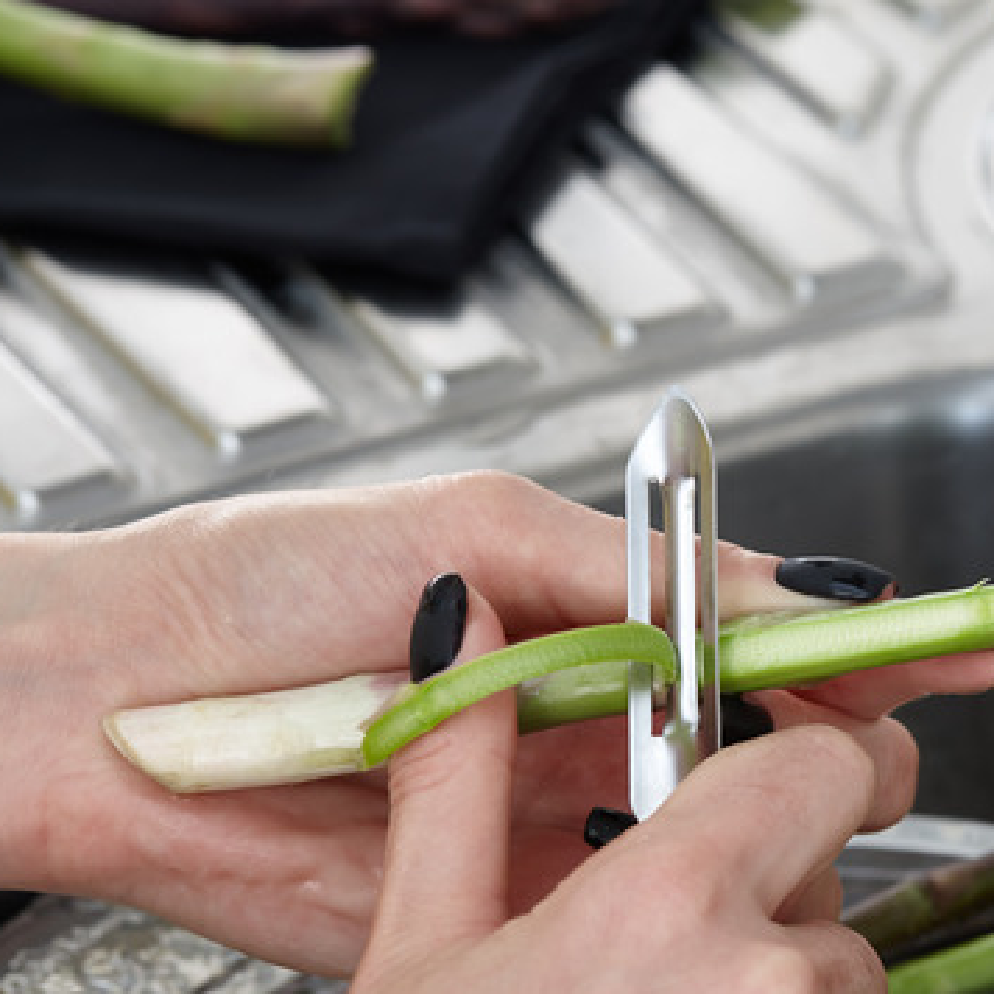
(1) What distance is the vegetable peeler from the camera at in centimetres?
Solution: 55.7
